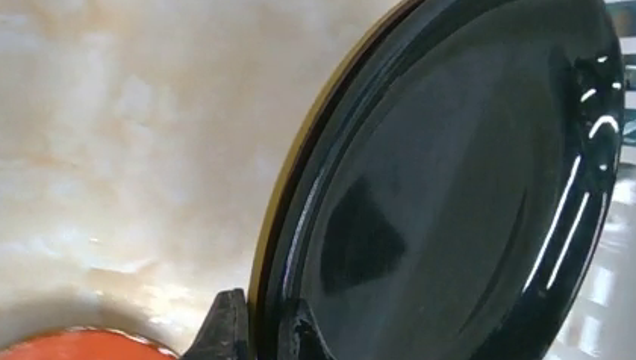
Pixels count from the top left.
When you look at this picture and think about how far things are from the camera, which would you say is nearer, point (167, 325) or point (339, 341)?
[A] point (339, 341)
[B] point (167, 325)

[A]

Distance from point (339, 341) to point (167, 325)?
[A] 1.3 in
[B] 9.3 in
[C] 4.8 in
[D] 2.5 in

[C]

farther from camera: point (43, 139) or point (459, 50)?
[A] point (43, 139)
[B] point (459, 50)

[A]

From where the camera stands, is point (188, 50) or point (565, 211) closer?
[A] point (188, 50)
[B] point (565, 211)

[B]

